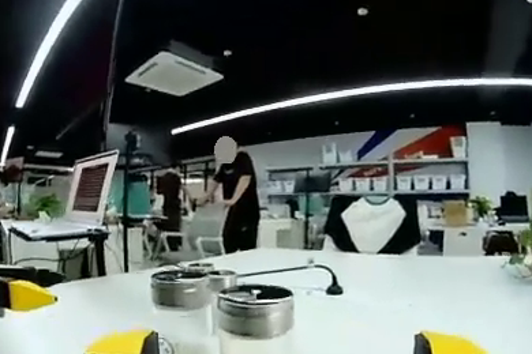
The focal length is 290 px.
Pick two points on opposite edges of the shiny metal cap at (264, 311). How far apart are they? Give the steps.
True size ≈ 4.9 cm
Edge pixels: (218, 311), (292, 311)
Size in pixels = 292 − 218 = 74 px
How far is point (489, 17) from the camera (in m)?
1.824
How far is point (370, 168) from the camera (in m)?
5.145
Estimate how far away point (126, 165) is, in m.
1.838
